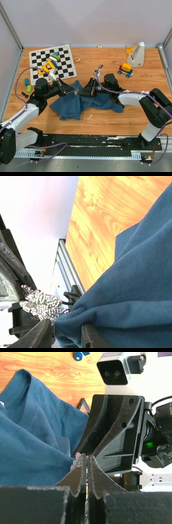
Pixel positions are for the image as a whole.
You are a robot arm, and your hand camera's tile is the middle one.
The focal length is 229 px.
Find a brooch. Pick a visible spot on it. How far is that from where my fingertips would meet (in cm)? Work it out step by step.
Where the fingertips would meet: pixel (65, 323), depth ≈ 14.9 cm
Brooch: pixel (40, 303), depth ≈ 13.6 cm
Forward = object depth − fingertip depth = 13.6 − 14.9 = -1.3 cm
Right of the fingertips ≈ -1.4 cm
Down from the fingertips ≈ -1.4 cm
Straight-line distance = √(forward² + right² + down²) = √((-1.3)² + (-1.4)² + (-1.4)²) = 2.4 cm
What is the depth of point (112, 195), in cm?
38.9
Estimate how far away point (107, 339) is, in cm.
14.0
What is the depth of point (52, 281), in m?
0.79
